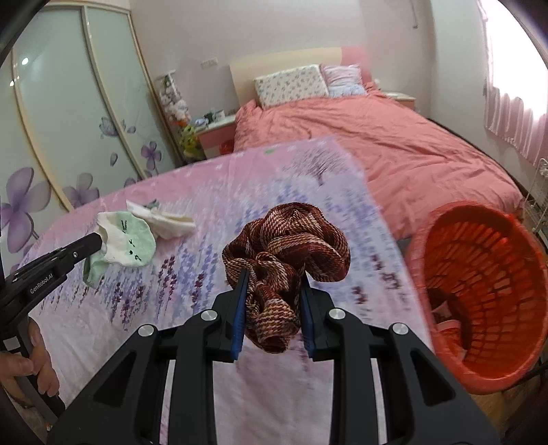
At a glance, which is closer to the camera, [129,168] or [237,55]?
[129,168]

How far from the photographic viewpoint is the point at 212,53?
1.556 m

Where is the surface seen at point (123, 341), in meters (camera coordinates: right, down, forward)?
(-0.175, 0.137, 0.170)

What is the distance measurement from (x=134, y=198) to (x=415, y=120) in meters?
1.610

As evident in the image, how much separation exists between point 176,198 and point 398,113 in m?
1.591

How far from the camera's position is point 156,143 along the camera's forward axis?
1.757 m

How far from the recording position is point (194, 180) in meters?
0.404

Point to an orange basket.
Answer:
(445,342)

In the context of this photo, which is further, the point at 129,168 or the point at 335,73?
the point at 335,73

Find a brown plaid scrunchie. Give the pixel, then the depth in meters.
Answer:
(291, 246), 0.109 meters

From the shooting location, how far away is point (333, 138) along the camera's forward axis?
1.382 feet

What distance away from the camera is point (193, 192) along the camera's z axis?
14.54 inches

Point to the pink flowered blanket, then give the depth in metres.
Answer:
[267, 178], 0.346 metres

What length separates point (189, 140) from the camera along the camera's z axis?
6.464 ft

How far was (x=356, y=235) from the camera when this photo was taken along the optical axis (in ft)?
0.728

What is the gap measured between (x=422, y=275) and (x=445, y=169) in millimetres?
785

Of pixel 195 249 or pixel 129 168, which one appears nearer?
pixel 195 249

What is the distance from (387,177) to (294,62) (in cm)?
172.3

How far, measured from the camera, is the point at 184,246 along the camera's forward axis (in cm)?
26.7

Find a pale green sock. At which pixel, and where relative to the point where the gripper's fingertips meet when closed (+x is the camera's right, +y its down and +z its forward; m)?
[132,243], offset (-0.152, -0.015, 0.059)

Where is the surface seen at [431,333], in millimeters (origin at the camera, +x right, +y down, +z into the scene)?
(141, 98, 130)
